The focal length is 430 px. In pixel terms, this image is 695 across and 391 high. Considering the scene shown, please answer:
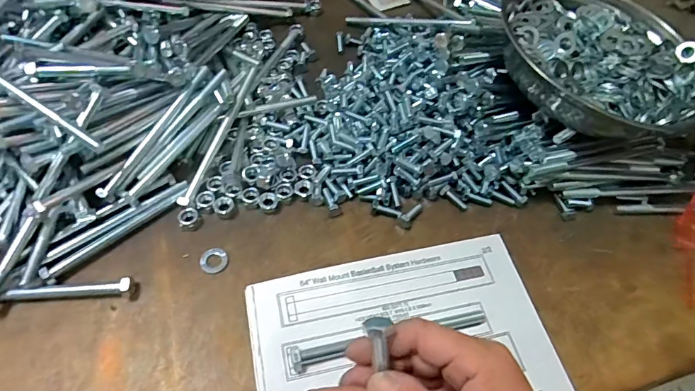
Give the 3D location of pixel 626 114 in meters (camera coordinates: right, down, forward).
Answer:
(0.261, -0.076, 0.405)

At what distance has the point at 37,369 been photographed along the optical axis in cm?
32.1

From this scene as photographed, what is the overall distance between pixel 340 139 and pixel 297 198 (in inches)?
2.93

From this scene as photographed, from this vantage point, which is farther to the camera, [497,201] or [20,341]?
[497,201]

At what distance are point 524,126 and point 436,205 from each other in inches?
5.17

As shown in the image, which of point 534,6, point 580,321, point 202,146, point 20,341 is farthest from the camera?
point 534,6

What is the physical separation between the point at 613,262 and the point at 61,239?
50.8cm

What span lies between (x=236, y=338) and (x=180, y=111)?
0.221 m

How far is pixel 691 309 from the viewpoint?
0.398 metres

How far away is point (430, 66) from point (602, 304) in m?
0.288

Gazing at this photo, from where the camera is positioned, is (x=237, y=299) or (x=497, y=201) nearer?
(x=237, y=299)

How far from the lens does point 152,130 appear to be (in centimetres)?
40.8

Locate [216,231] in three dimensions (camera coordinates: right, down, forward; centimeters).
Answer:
(-12.0, 3.3, 39.6)

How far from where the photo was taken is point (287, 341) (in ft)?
1.076

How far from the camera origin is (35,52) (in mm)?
374

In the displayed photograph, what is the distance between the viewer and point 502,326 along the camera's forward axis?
35.0 cm

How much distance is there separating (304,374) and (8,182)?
1.008ft

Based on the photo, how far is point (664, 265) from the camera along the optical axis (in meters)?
0.425

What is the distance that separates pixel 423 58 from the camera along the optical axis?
47.8 centimetres

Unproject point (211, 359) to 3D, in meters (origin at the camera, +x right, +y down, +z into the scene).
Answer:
(-0.106, 0.128, 0.337)

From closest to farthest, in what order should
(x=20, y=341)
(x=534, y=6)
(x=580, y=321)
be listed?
(x=20, y=341), (x=580, y=321), (x=534, y=6)

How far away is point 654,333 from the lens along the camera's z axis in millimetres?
381

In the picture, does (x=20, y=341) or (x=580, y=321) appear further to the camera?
(x=580, y=321)
